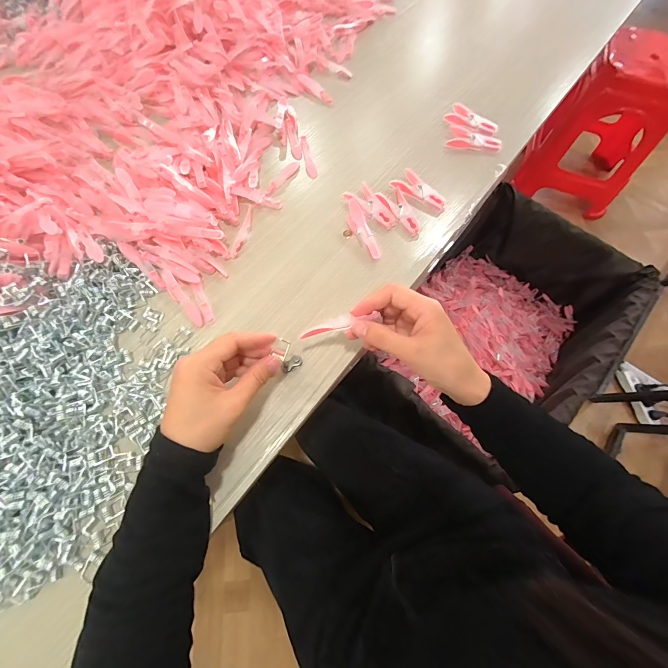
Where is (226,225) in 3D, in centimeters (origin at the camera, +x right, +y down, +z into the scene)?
(-14.2, -14.2, 42.7)

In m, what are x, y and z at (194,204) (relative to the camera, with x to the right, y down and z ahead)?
(-0.170, -0.158, 0.398)

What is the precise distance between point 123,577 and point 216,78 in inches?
24.48

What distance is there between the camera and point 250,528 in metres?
0.587

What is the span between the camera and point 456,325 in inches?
33.06

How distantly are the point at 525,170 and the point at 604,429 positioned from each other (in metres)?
1.029

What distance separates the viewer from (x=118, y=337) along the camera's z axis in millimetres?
362

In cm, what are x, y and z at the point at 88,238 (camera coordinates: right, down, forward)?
(-28.1, -11.0, 37.3)

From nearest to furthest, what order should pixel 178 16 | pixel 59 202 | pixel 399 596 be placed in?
pixel 399 596
pixel 59 202
pixel 178 16

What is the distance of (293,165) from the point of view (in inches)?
18.27

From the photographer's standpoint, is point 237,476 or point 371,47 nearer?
point 237,476

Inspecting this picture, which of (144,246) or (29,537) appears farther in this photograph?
(144,246)

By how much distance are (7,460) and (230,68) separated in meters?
0.596

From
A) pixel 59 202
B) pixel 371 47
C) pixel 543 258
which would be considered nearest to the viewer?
pixel 59 202

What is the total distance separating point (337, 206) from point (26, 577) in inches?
19.27

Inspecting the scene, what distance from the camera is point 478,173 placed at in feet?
1.511

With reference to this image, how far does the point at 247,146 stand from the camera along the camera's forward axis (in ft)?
1.492

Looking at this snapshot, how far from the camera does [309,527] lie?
521 millimetres

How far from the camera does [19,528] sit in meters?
0.282

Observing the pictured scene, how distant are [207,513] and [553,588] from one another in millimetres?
270

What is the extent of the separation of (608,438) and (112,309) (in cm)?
130.7

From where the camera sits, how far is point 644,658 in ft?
0.537

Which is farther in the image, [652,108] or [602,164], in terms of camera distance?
[602,164]
